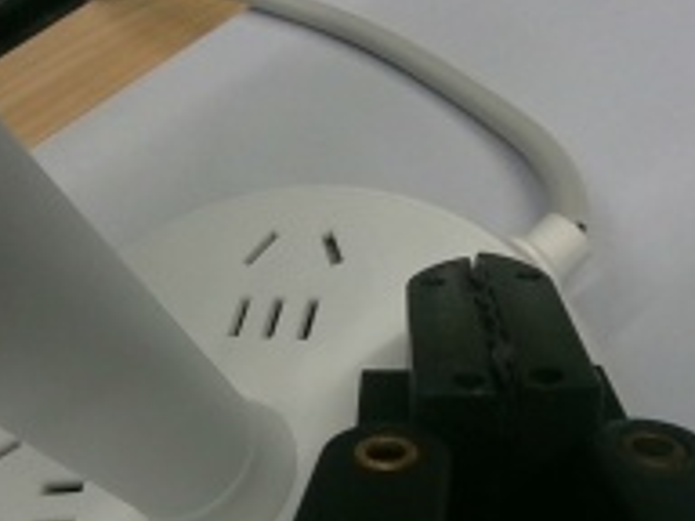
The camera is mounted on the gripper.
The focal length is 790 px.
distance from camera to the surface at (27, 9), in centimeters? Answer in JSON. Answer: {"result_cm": 165.3}
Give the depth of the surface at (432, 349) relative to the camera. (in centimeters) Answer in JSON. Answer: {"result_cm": 8.5}
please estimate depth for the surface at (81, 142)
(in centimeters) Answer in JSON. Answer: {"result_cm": 23.1}
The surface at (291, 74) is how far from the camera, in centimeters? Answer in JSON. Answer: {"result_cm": 21.8}
